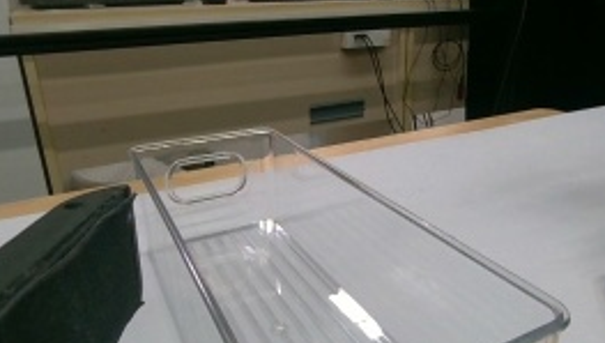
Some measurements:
Tell me how far it is between pixel (x=472, y=321) and the bin seen at (x=339, y=300). [centimeters] Round it. Reply in plain English.
The Euclidean distance from pixel (x=472, y=321) to the bin seen at (x=339, y=300) measures 11 cm.
If you measured straight from pixel (x=231, y=337) to pixel (x=337, y=171) with a ruler, what would you get, in centimeters? Round it. Reply in plain English.
From pixel (x=231, y=337) to pixel (x=337, y=171) it is 14 cm.
Pixel (x=337, y=171) — depth, in centimeters? Round it. Reply in plain English.
In this image, the depth of pixel (x=337, y=171) is roughly 27 cm.
Quick sanity check: pixel (x=458, y=28) more than 400 cm out from the camera?
no
As seen in the photo, which lies farther from the camera: pixel (x=37, y=12) or the bin seen at (x=339, y=300)? Reply in plain English.
Of pixel (x=37, y=12) and the bin seen at (x=339, y=300), the one with the larger depth is pixel (x=37, y=12).
From the viewpoint of this shot, is pixel (x=472, y=321) under 13 cm away?
no
